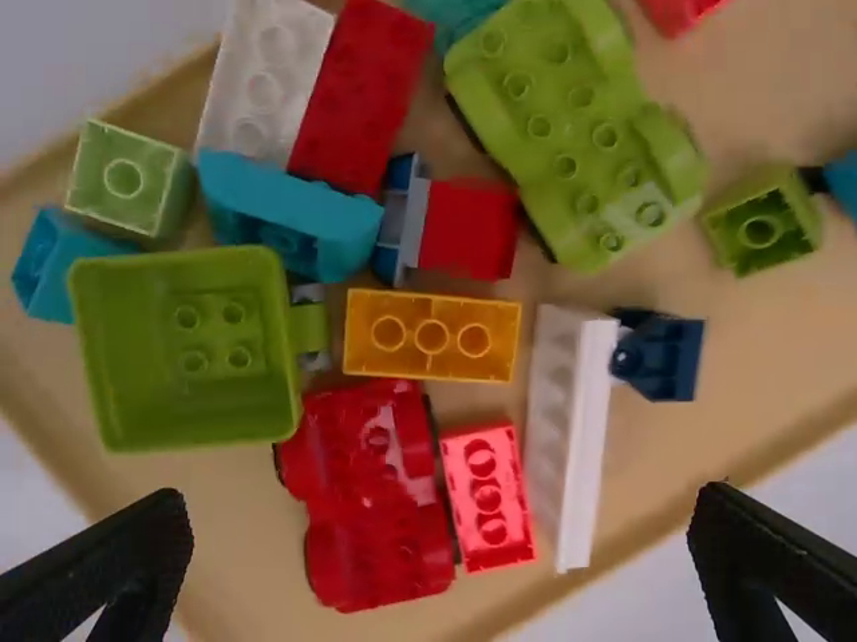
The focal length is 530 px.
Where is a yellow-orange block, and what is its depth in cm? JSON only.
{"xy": [430, 335], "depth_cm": 19.3}
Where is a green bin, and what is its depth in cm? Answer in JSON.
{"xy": [189, 348], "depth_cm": 17.9}
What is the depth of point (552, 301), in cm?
21.7
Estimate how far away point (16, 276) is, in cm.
18.0
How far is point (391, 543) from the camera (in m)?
0.21
